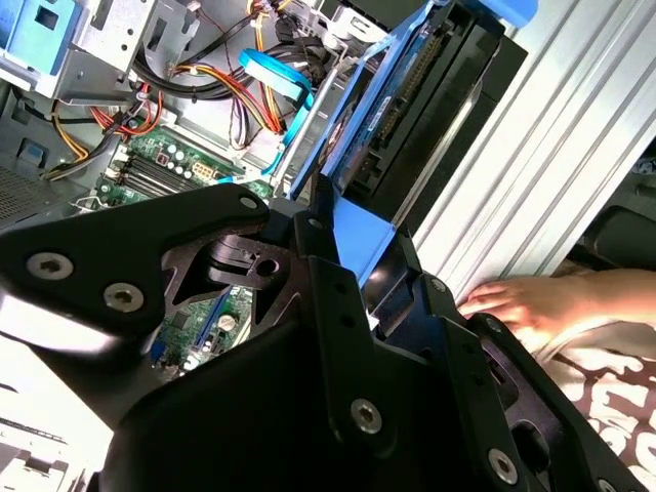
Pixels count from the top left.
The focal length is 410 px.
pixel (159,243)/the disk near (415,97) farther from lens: the disk near (415,97)
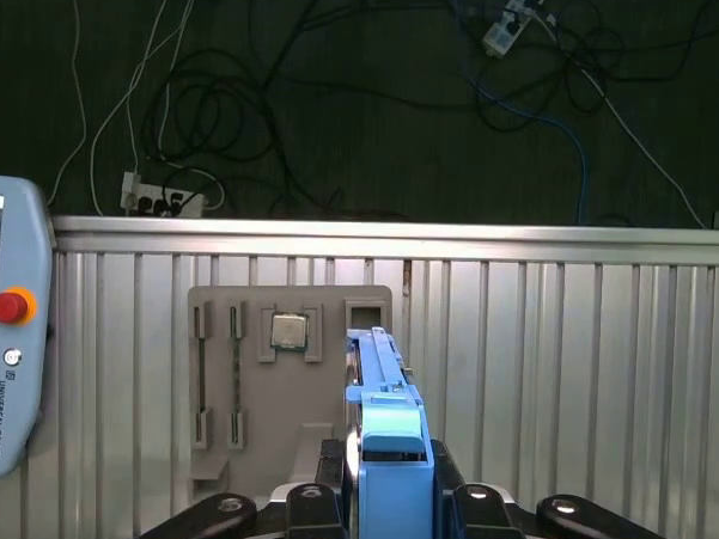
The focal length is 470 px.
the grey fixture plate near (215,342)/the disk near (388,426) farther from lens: the grey fixture plate
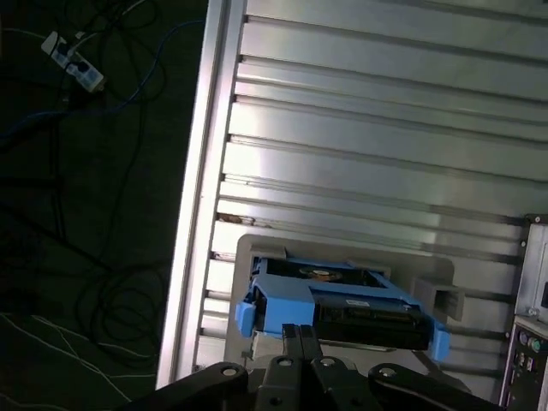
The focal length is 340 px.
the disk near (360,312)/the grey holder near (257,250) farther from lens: the grey holder
